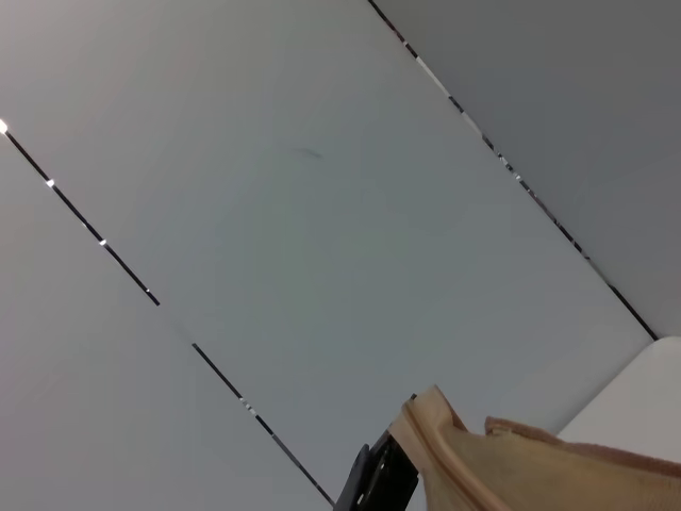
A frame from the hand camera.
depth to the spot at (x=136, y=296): 27 inches.
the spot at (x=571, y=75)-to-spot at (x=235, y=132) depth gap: 6 inches.
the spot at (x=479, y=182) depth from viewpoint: 29 inches.
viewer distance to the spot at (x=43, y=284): 27 inches.
